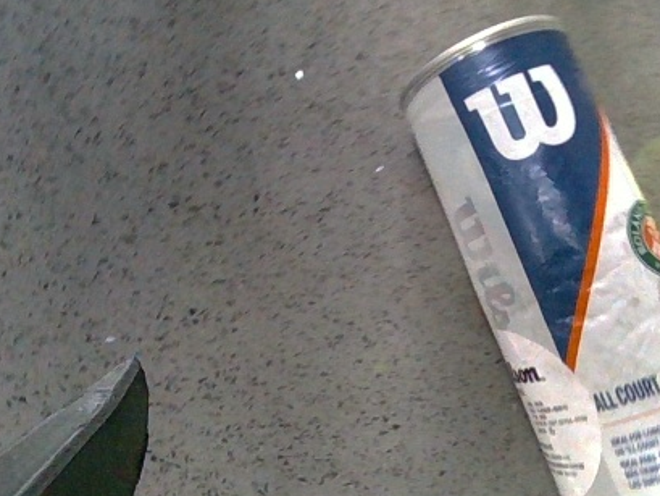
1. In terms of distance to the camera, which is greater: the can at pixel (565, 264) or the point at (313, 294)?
The point at (313, 294)
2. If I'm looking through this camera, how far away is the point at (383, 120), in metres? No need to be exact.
0.29 m
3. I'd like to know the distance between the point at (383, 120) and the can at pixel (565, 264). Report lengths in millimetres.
112 mm
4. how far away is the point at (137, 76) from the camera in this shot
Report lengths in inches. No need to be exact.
10 in
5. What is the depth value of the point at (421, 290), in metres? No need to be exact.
0.28 m
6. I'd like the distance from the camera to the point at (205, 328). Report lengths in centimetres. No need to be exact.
25 cm
